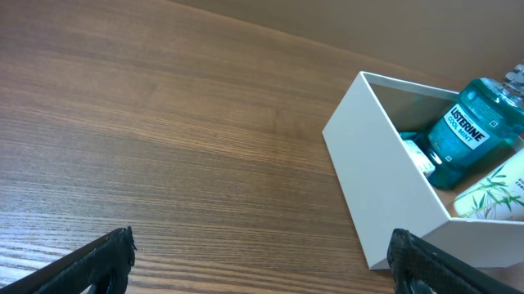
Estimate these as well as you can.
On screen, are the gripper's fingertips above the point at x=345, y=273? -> yes
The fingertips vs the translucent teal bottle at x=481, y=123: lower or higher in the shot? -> lower
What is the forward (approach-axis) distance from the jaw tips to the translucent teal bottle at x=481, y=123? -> 21.0cm
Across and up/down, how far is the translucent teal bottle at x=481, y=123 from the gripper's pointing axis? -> 24.8cm to the right, 3.4cm down
